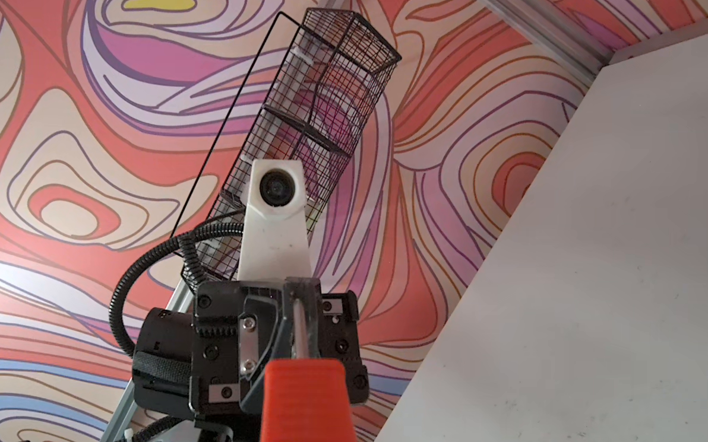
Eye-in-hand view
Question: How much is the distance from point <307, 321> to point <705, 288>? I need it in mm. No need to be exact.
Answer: Roughly 340 millimeters

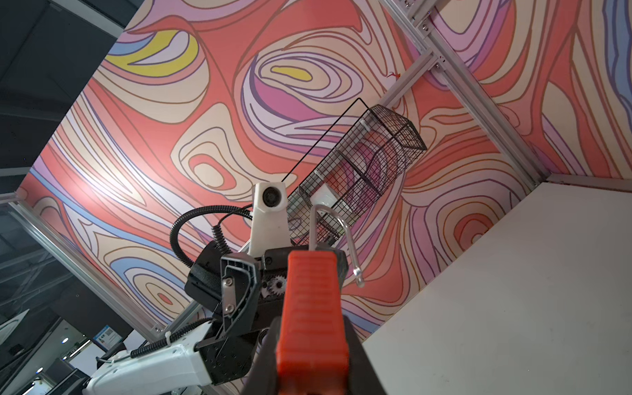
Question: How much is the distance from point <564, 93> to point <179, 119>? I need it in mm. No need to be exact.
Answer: Roughly 796 millimeters

